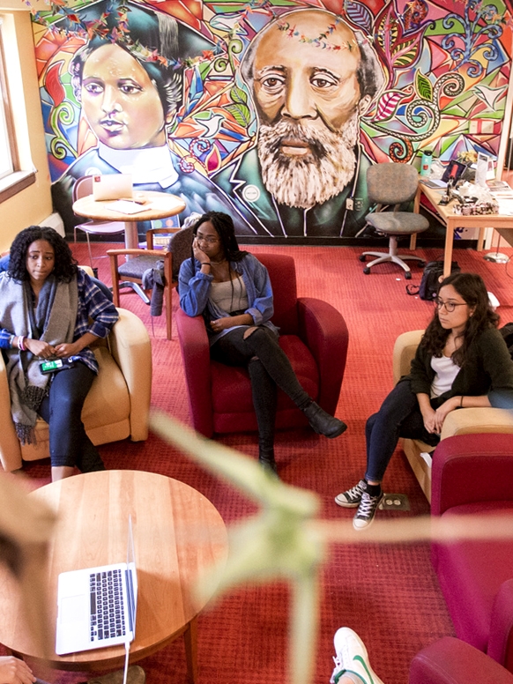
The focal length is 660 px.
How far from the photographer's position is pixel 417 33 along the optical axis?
5.45 metres

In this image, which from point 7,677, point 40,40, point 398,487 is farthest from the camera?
point 40,40

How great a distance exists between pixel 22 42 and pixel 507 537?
524 centimetres

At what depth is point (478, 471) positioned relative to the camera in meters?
2.24

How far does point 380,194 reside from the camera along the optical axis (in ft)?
18.6

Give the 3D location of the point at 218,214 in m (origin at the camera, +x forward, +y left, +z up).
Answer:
(3.38, 0.20, 0.65)

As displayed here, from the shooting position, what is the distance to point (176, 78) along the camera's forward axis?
18.7ft

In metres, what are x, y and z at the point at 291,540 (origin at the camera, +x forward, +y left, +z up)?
(2.67, -0.14, -0.80)

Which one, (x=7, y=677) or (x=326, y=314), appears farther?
(x=326, y=314)

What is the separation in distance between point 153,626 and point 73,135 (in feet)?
16.6

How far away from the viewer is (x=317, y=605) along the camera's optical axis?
2.39 metres

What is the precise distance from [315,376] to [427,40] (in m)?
3.69

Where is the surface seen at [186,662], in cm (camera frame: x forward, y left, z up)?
(215, 23, -104)

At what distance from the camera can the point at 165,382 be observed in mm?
3885

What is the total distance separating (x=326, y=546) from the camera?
8.73 ft

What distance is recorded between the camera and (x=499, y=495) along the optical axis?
2.28 m

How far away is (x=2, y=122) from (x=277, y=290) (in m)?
3.39

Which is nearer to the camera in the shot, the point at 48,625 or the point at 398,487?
the point at 48,625

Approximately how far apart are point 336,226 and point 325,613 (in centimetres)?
437

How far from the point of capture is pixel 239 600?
241 cm

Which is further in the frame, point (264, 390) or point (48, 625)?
point (264, 390)

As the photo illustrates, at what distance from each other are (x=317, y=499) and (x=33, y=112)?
14.5ft

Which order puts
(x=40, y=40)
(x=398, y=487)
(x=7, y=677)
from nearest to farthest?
(x=7, y=677) < (x=398, y=487) < (x=40, y=40)
